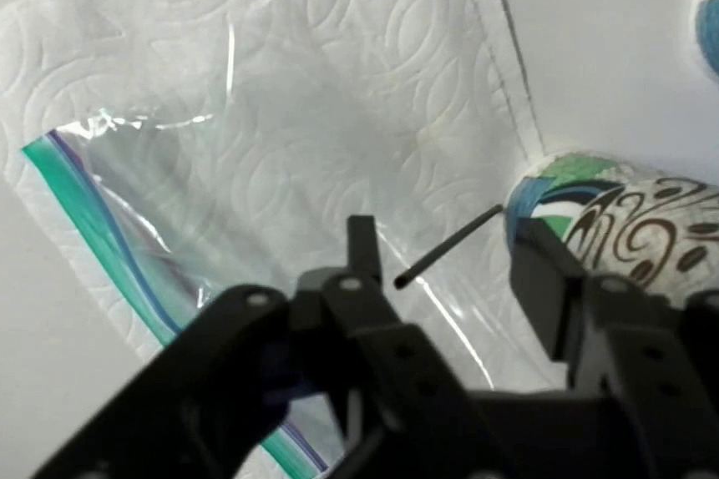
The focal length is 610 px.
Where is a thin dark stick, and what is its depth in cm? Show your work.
Position in the image: (412, 273)
Endpoints: (395, 286), (499, 204)
Span in the image = √((499 - 395)² + (286 - 204)²) = 132 px
Physical span ≈ 5.5 cm
Depth = focal length · physical span / span in the image = 610 · 5.5 / 132 = 25.4 cm
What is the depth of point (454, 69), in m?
0.230
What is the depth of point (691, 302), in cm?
12.0
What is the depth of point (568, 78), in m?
0.242
